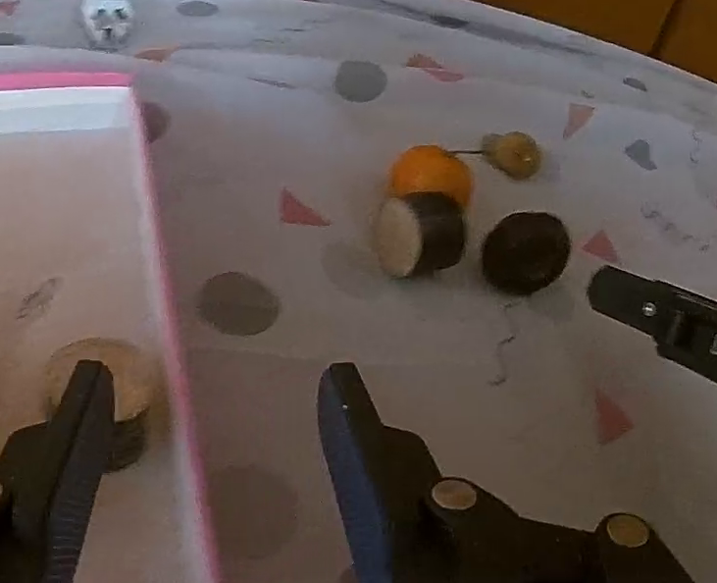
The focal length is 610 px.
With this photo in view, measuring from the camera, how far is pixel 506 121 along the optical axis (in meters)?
0.376

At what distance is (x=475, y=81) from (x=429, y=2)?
5.59 inches

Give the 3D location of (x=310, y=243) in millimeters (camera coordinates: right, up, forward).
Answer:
(-21, 20, 258)

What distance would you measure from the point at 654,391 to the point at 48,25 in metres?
0.409

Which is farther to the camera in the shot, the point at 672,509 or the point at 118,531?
the point at 672,509

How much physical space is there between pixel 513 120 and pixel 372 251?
173 mm

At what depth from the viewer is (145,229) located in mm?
217

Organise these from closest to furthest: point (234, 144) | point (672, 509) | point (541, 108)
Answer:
point (672, 509)
point (234, 144)
point (541, 108)

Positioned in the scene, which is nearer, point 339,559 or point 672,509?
point 339,559

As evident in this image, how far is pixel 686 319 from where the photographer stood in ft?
0.532

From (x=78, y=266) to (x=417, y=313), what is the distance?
0.450ft

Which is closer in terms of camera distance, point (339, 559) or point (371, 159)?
point (339, 559)

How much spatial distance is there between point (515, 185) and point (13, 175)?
270 mm

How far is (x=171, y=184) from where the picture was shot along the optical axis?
254 millimetres

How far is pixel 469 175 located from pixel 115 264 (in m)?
0.170

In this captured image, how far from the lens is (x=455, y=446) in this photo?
21.5 cm

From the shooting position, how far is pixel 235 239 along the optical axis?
246mm

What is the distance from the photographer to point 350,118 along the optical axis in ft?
1.080

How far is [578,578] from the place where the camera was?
2.83 inches

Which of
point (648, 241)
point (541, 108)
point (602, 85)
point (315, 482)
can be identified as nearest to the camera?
point (315, 482)

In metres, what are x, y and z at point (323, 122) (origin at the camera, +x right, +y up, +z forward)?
(-0.018, 0.091, 0.317)

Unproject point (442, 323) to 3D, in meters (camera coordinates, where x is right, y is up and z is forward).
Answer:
(0.036, -0.014, 0.253)

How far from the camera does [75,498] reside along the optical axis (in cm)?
7.9
